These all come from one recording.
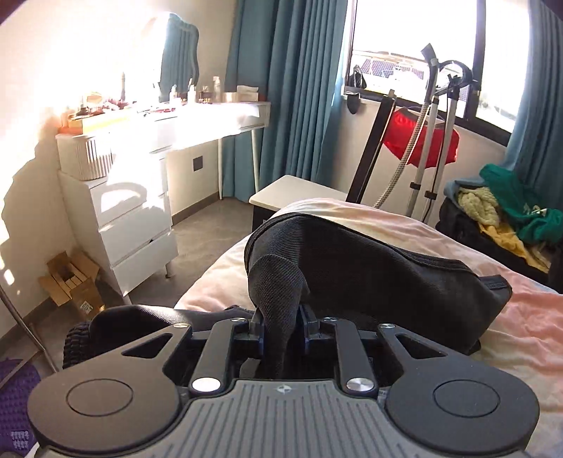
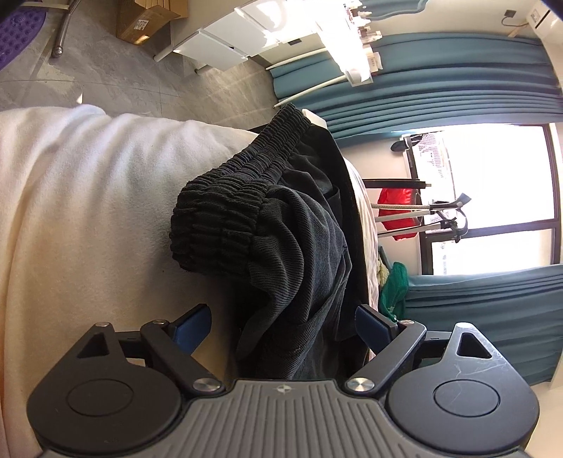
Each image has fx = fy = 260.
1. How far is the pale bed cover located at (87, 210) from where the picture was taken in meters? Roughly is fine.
Around 0.1m.
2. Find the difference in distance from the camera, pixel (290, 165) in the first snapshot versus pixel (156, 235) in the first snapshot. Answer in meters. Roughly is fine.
Around 0.7m.
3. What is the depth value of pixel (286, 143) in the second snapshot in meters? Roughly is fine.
Around 0.3m.
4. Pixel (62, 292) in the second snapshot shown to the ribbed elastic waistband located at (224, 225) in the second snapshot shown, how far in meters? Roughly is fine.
Around 0.1m.
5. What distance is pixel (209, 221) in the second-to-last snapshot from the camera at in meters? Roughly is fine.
Around 1.7m.
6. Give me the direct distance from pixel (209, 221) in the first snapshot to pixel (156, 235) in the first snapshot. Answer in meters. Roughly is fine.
Around 0.7m.
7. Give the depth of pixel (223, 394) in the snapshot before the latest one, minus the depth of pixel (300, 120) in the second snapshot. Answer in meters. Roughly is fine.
-0.3m.
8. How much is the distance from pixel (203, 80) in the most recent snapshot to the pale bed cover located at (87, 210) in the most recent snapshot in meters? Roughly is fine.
Around 1.3m.
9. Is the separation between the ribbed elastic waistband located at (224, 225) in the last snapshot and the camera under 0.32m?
Yes.
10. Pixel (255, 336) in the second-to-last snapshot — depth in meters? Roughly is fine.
Around 0.1m.
